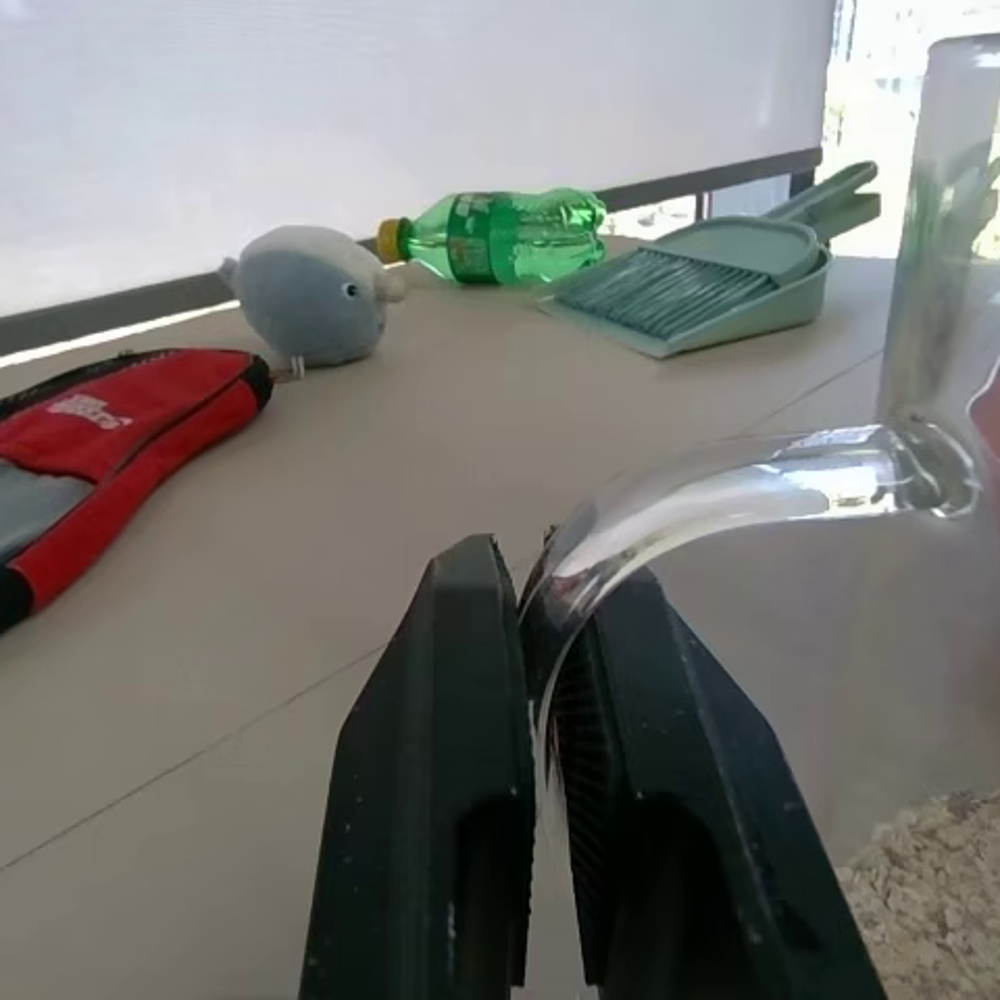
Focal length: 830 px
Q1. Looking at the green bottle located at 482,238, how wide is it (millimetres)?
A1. 59 mm

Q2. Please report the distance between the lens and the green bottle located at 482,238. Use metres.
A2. 0.549 m

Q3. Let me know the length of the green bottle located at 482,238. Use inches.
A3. 6.1 in

